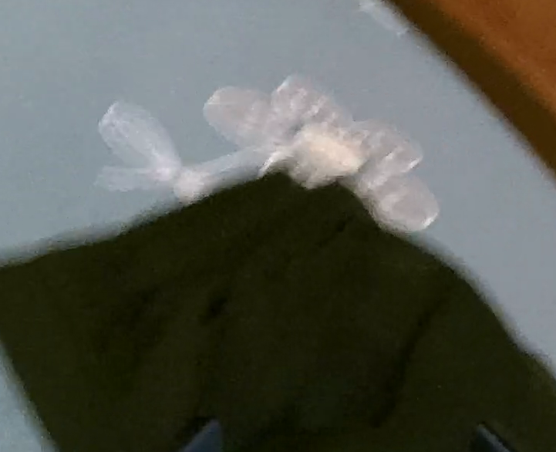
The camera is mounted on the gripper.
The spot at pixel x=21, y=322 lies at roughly 18.1 cm from the camera.
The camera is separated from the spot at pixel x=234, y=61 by 40.8 cm.
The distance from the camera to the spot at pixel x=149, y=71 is 35.1 cm.
